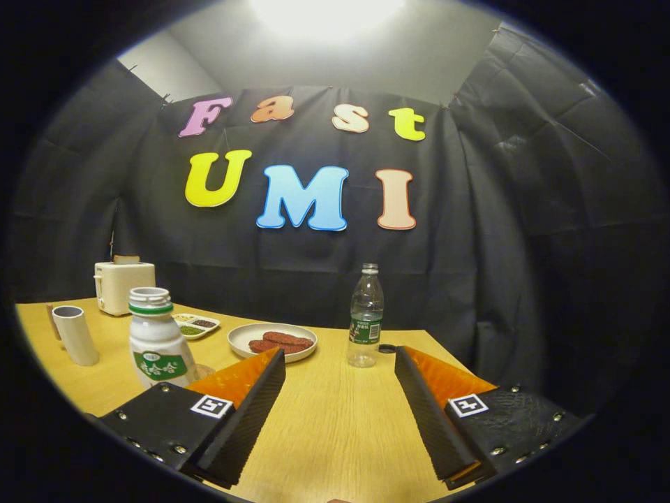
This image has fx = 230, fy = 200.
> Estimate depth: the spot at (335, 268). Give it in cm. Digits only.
79.7
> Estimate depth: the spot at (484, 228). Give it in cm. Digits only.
75.8
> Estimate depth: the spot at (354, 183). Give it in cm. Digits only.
82.9
